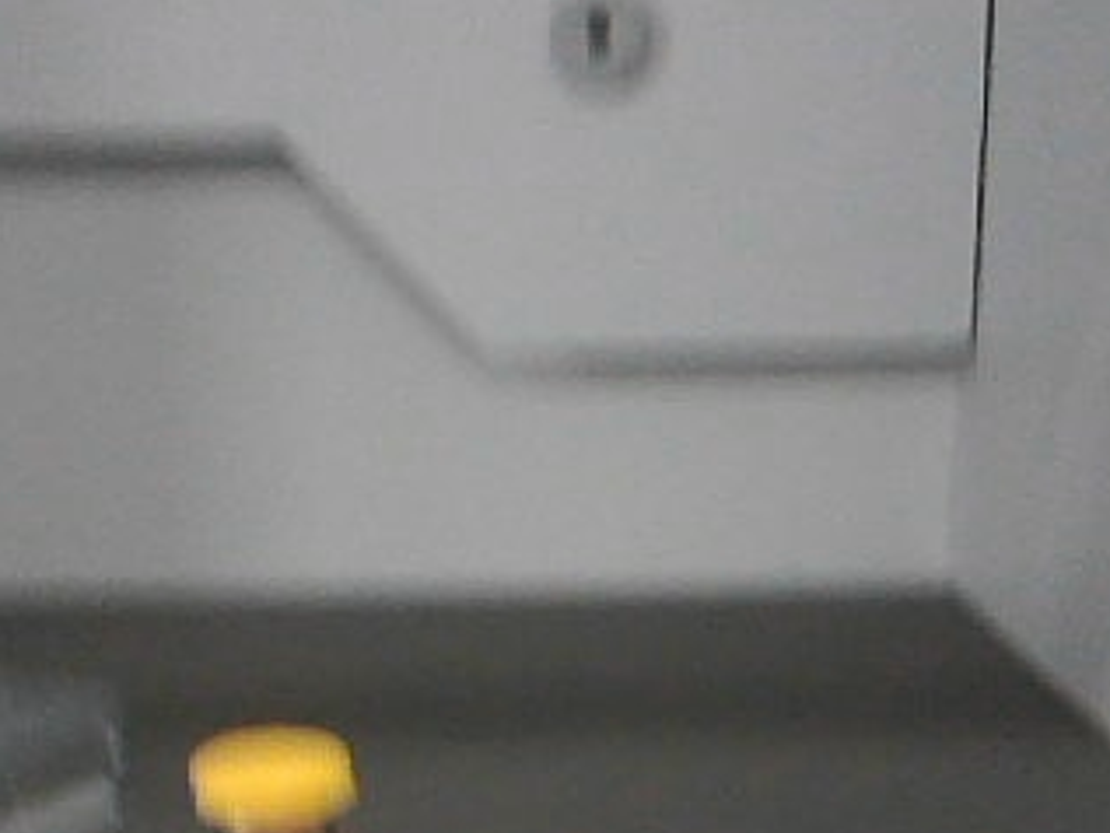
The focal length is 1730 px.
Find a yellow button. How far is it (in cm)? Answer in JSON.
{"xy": [274, 778], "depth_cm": 41.0}
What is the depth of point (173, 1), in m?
0.894
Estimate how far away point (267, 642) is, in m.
0.881
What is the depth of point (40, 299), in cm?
96.5
